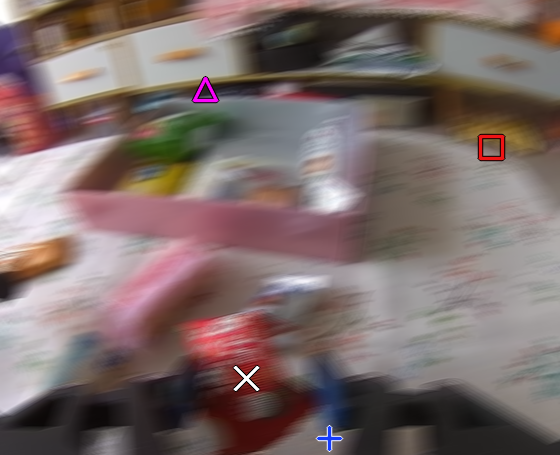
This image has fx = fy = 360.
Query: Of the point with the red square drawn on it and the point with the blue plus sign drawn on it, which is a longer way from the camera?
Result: point with the red square drawn on it
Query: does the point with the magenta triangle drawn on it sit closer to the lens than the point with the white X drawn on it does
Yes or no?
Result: no
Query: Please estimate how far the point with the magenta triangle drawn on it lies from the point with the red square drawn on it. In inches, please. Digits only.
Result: 37.1
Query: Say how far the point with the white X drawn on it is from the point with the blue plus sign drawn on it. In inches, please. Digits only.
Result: 3.5
